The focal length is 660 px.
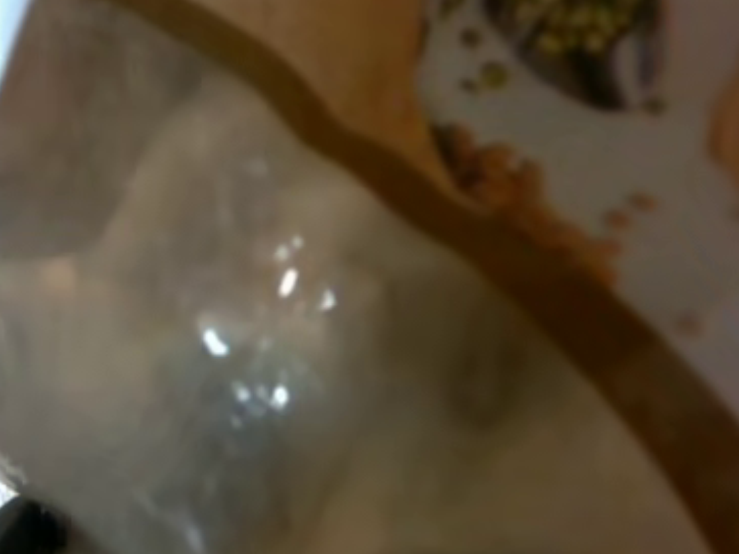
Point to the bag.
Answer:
(288, 335)

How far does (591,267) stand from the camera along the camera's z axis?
0.077m

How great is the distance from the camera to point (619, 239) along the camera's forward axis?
76mm

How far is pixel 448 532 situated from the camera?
8.2 cm

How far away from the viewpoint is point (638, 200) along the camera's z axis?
0.247ft

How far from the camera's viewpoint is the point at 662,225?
0.248 feet

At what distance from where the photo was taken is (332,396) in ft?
0.265

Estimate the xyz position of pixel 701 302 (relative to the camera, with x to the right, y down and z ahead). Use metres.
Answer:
(0.035, 0.003, 0.077)

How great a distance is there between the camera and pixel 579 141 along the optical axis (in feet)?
0.245

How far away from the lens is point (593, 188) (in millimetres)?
76
